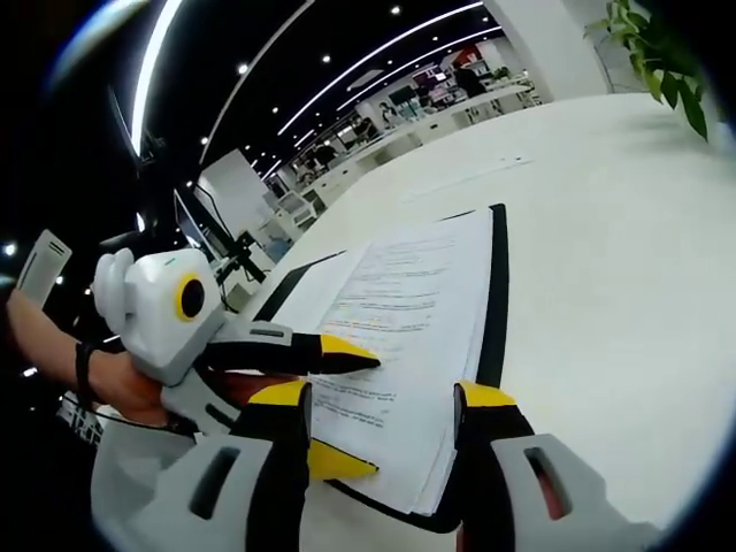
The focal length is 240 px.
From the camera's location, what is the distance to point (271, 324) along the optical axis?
17.7 centimetres

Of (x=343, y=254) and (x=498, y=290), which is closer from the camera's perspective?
(x=498, y=290)

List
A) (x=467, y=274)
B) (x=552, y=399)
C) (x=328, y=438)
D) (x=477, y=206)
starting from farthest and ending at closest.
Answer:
(x=477, y=206) → (x=467, y=274) → (x=328, y=438) → (x=552, y=399)

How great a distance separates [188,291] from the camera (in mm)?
103

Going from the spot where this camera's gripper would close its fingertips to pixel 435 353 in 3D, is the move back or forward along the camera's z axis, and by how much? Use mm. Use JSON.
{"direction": "forward", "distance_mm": 38}

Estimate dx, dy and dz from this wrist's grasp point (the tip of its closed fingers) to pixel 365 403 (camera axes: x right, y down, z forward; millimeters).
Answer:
(-13, 27, 36)

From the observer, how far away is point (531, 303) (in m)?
0.152

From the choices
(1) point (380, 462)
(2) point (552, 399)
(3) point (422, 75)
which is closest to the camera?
(2) point (552, 399)

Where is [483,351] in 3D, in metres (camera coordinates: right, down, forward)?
(0.072, 0.047, 0.149)

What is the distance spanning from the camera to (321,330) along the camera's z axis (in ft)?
0.896

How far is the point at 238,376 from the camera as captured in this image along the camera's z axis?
15.2 centimetres

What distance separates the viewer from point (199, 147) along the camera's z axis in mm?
2957

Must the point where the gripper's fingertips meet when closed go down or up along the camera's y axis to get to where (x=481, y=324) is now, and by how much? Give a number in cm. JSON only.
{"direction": "up", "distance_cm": 3.1}

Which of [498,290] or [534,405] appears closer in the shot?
[534,405]

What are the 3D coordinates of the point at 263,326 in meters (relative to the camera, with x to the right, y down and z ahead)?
(-0.088, 0.034, 0.173)

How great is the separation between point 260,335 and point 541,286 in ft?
0.705

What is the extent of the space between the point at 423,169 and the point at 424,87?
4818 mm

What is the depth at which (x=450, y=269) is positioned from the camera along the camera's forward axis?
0.225 meters

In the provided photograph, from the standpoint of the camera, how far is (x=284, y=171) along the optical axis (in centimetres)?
518.6

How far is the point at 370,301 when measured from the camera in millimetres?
258

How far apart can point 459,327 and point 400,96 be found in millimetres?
5915

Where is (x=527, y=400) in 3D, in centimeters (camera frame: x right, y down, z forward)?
(8.6, 6.8, 10.8)

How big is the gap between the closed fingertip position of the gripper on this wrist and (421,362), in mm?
47

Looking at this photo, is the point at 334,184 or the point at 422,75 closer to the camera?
the point at 334,184

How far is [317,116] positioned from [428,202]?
6079 mm

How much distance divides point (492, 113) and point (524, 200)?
4.618 metres

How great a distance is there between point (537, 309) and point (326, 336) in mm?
160
